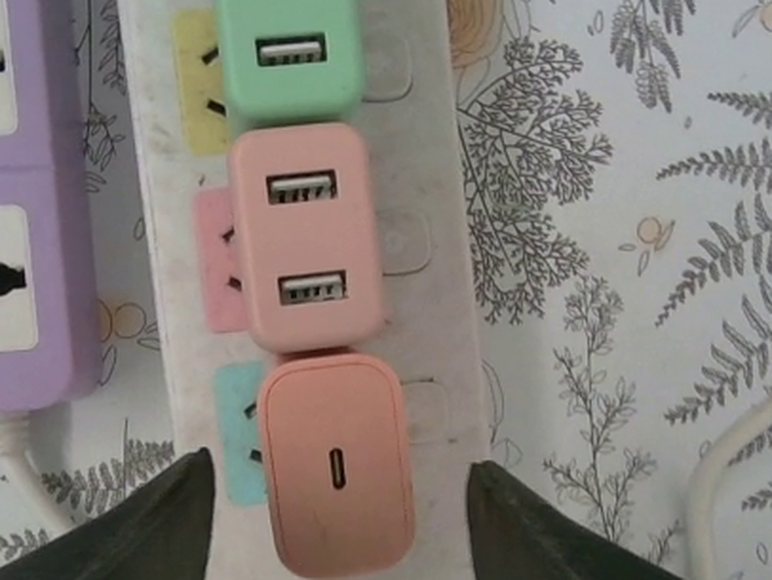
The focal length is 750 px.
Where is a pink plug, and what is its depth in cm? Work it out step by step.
Location: (297, 238)
Edge pixels: (290, 126), (319, 346)
Size in pixels = √((319 − 290)² + (346 − 126)²) = 222 px
Physical size ≈ 4.0 cm
Distance = focal length × physical size ÷ size in pixels = 750 × 4.0 ÷ 222 = 13.5 cm
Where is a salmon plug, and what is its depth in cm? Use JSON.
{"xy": [339, 464], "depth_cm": 14.1}
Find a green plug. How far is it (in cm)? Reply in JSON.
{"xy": [282, 12], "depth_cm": 13.2}
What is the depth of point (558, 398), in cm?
22.1
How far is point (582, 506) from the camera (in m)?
0.224
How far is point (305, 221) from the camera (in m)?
0.134
